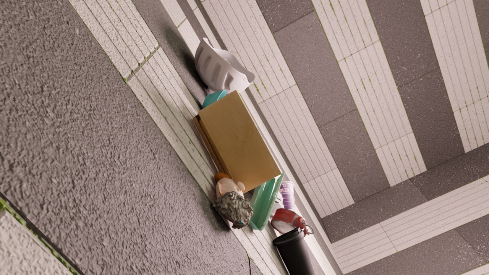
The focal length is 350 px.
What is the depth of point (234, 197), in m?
0.804
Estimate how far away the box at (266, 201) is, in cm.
103.1
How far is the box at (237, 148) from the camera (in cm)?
95.5
